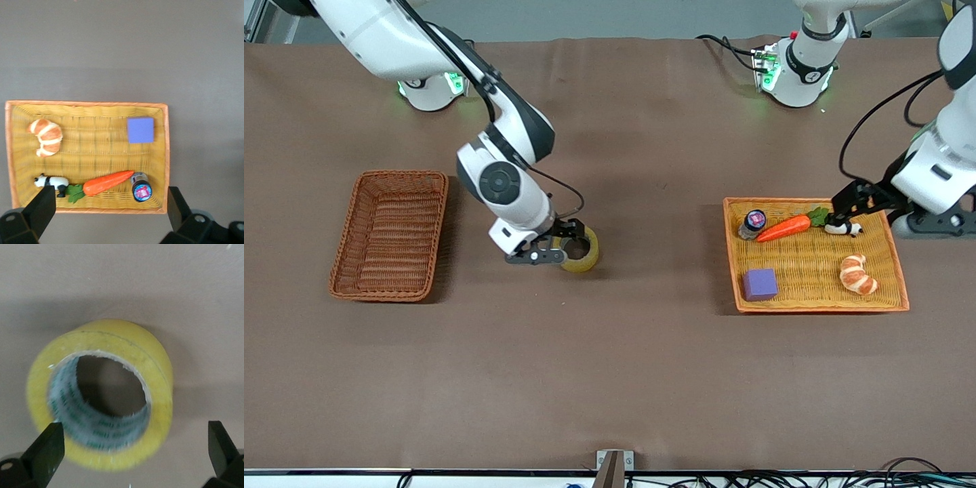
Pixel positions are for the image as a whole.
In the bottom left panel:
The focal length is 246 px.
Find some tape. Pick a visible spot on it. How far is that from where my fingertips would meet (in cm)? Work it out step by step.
Where the fingertips would meet: at (136, 426), depth ≈ 16.4 cm
Tape: at (103, 393), depth ≈ 23.2 cm
Ahead = object depth - fingertip depth = 23.2 - 16.4 = 6.8 cm
Right of the fingertips ≈ -3.5 cm
Down from the fingertips ≈ -0.6 cm
Straight-line distance = sqrt(ahead^2 + right^2 + down^2) = sqrt(6.8^2 + (-3.5)^2 + (-0.6)^2) = 7.7 cm
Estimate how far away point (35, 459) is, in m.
0.11
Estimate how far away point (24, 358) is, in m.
0.23
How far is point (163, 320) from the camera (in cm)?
20.7
